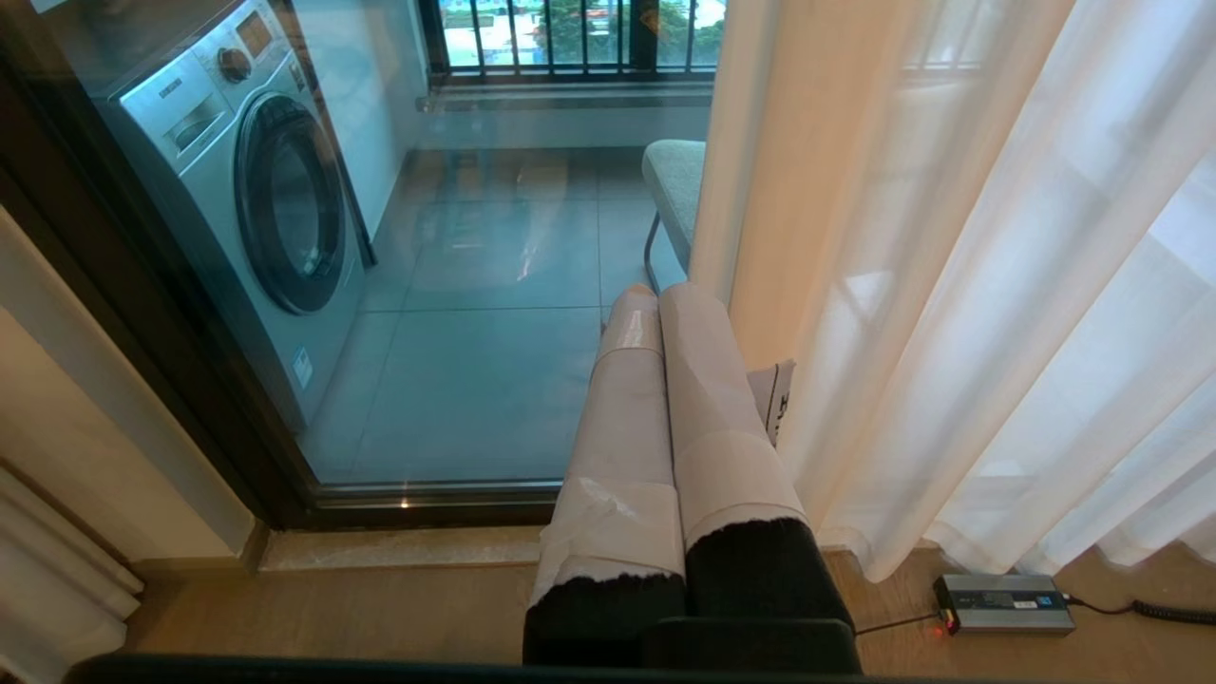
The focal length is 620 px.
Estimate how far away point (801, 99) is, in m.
0.478
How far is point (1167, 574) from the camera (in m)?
1.253
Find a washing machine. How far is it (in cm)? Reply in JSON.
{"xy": [256, 199], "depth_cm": 79.0}
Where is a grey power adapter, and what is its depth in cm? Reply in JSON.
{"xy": [1005, 603], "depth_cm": 118.4}
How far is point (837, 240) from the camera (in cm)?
63.0
